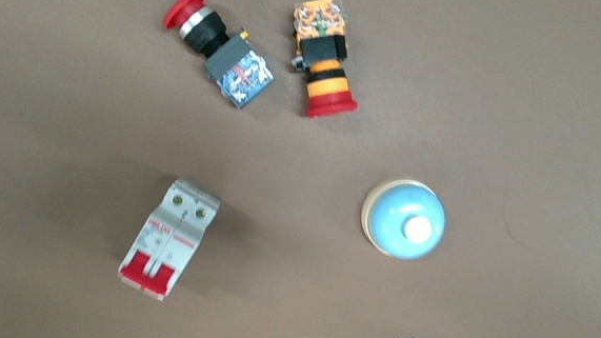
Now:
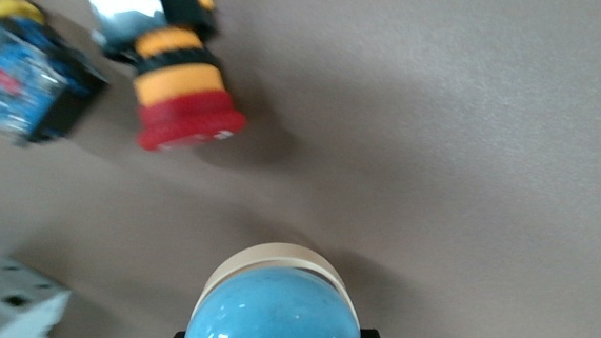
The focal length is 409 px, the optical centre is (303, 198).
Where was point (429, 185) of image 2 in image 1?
[432, 145]
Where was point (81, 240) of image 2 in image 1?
[238, 170]
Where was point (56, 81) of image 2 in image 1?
[267, 76]
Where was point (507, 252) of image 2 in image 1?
[464, 180]
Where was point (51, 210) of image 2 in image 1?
[221, 150]
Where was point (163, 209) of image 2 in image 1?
[293, 152]
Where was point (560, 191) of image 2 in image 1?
[488, 150]
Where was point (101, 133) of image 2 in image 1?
[263, 107]
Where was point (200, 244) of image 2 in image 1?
[311, 173]
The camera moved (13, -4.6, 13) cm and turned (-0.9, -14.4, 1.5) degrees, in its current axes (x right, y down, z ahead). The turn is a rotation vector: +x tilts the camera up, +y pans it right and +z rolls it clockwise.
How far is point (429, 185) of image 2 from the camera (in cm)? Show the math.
Match in image 1: (432, 145)
Lens distortion: small
With the camera's turn undone = (432, 145) rotated by (0.9, 14.4, -1.5) degrees = (556, 126)
Disparity in x = 556 - 429 = 127 px
Pixels from centre = 556 - 303 = 253 px
Depth = (focal length × move right - pixels from centre × move ahead) / disparity = (409 × 13 - 253 × 13) / 127 = (5317 - 3289) / 127 = 2028 / 127 = 16.0 cm
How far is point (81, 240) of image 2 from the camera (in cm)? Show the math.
Match in image 1: (238, 170)
Lens distortion: small
With the camera's turn undone = (238, 170) rotated by (0.9, 14.4, -1.5) degrees = (341, 164)
Disparity in x = 341 - 81 = 260 px
Pixels from centre = 341 - 303 = 38 px
Depth = (focal length × move right - pixels from centre × move ahead) / disparity = (409 × 13 - 38 × 13) / 260 = (5317 - 494) / 260 = 4823 / 260 = 18.6 cm
